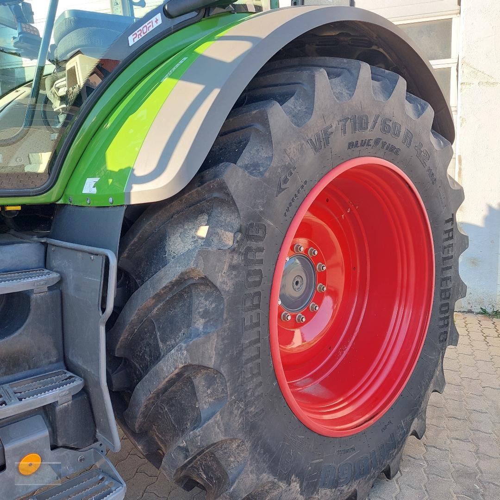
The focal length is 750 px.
Question: Please, the length of the profi sticker near 144,29?
Answer: It comes to about 22 centimetres.

Question: Determine the distance from the wheel fender near 229,80 to the tractor seat near 87,33.
Answer: 91 centimetres

